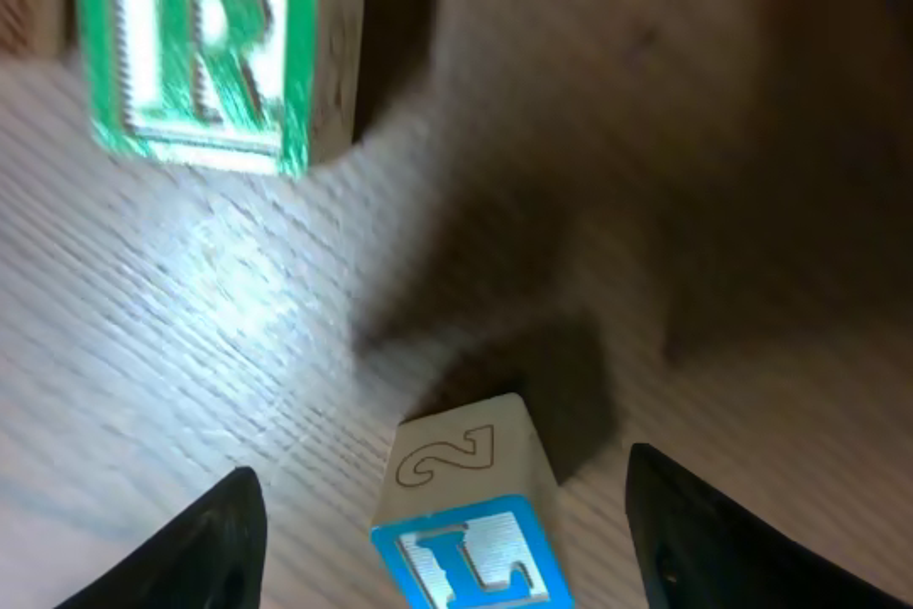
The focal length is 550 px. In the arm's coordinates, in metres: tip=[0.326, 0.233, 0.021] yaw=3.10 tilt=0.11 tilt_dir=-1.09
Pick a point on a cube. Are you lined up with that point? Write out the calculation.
Cube: pixel (469, 491)
Going straight down, the gripper lands at: (426, 502)
Gap right in the picture ≈ 0.007 m
Gap up in the picture ≈ 0.002 m
Picture right, in the arm's axes = (cos(yaw), sin(yaw)) = (cos(3.10), sin(3.10)) = (-0.999, 0.042)
Picture up, in the arm's axes = (-sin(yaw), cos(yaw)) = (-0.042, -0.999)
Move = gap right * picture right + gap up * picture up = 0.007 * (-0.999, 0.042) + 0.002 * (-0.042, -0.999) = (-0.007, -0.002) m
New position = tip + move = (0.326, 0.233) + (-0.007, -0.002) = (0.319, 0.231) m
Distance to move = sqrt((-0.007)^2 + (-0.002)^2) = 0.007 m
Lined up (within 0.02 m)? 0.007 < 0.02, so yes
